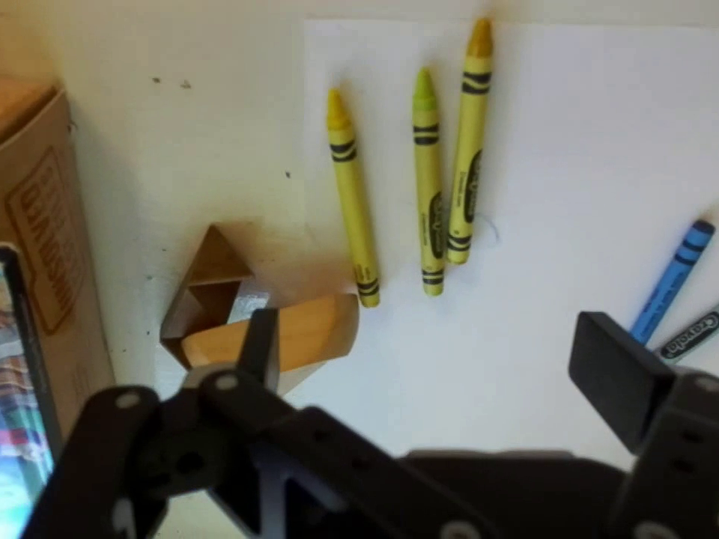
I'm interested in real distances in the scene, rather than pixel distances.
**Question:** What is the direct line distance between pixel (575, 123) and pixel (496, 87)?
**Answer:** Around 3.2 cm, point to point.

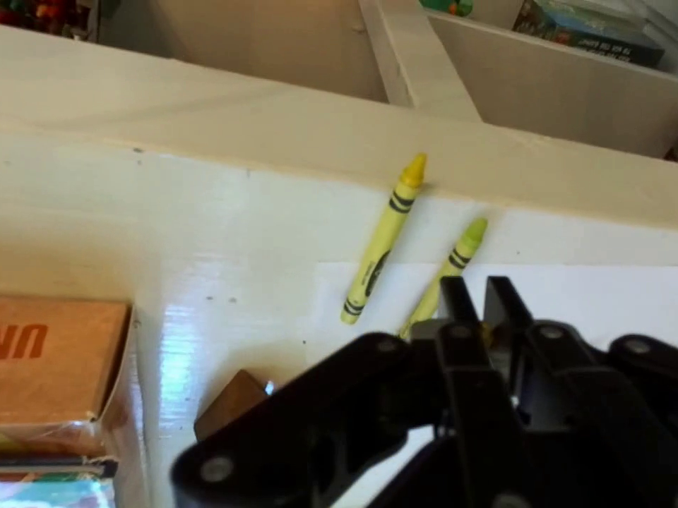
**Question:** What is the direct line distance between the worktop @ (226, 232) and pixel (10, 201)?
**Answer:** Around 6.9 cm, point to point.

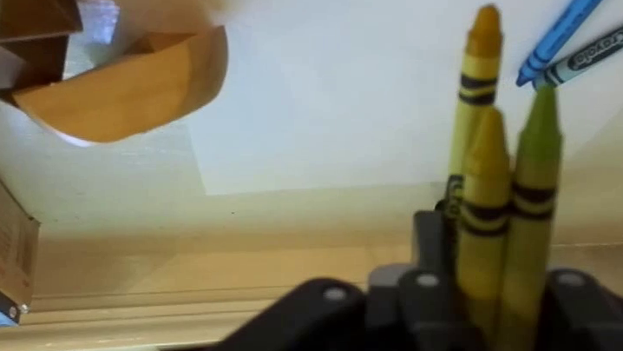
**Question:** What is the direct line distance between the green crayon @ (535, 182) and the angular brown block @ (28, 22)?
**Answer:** Around 15.4 cm, point to point.

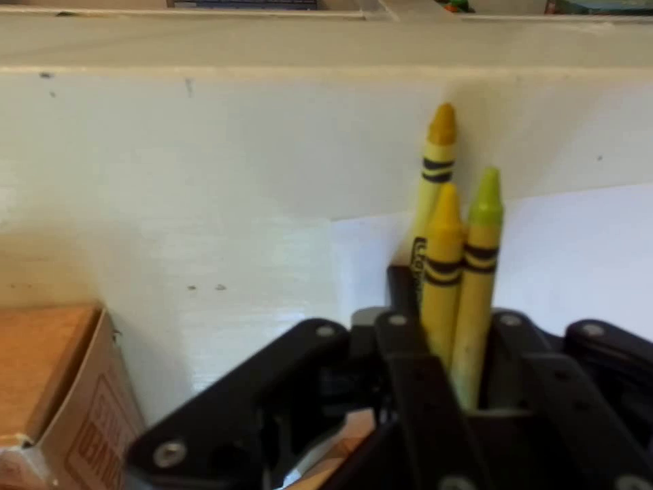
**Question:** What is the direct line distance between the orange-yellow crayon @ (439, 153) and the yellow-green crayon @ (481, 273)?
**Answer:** Around 3.9 cm, point to point.

